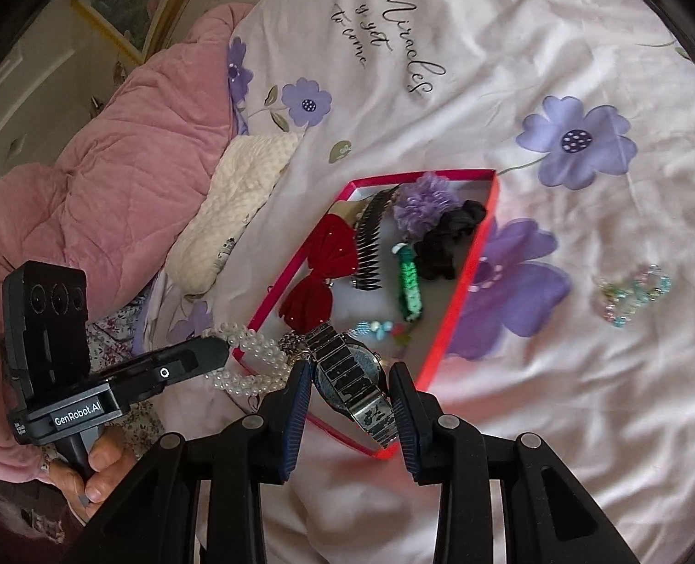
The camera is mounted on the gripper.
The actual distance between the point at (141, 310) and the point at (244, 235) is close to 380 mm.
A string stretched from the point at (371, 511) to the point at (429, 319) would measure 152 mm.
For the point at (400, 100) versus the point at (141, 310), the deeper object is the point at (141, 310).
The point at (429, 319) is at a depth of 221 mm.
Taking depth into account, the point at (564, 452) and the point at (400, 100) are 513 mm apart.
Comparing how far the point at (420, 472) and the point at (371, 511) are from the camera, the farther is the point at (371, 511).
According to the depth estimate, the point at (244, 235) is 544 mm from the camera.
